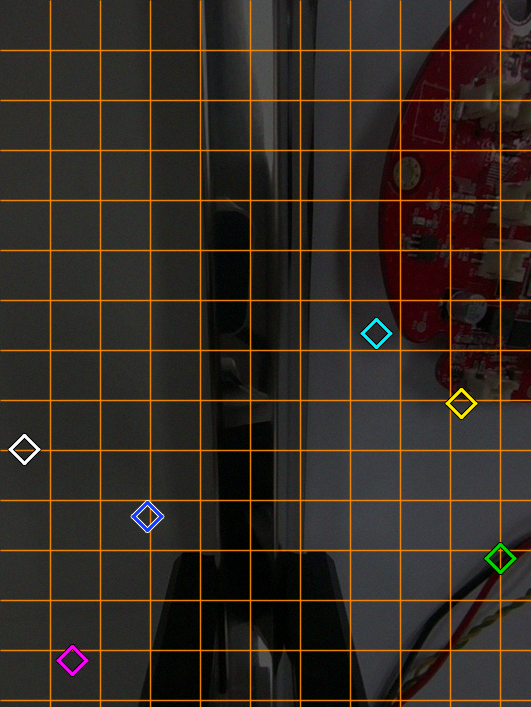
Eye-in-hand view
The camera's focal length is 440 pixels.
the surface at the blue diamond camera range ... 116 millimeters
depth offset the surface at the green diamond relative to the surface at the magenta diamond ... 21 millimeters
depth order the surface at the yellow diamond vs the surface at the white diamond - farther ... the surface at the yellow diamond
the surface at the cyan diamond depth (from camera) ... 119 millimeters
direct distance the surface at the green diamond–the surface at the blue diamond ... 116 millimeters
